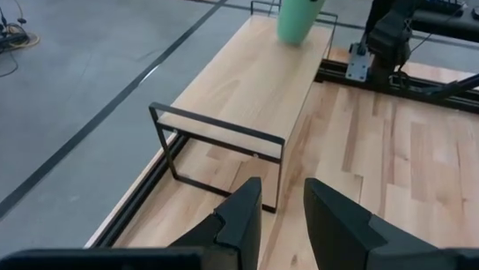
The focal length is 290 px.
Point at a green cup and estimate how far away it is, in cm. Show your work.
Position in the image: (299, 12)
Edges: (281, 8), (317, 15)
Size in the image = sqrt((317 - 281)^2 + (15 - 8)^2) = 37 px
Physical size: about 7.2 cm
Distance = focal length * physical size / size in the image = 290 * 7.2 / 37 = 56.4 cm
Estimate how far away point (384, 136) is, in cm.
62.4
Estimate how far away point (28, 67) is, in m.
2.275
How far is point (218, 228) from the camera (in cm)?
6.6
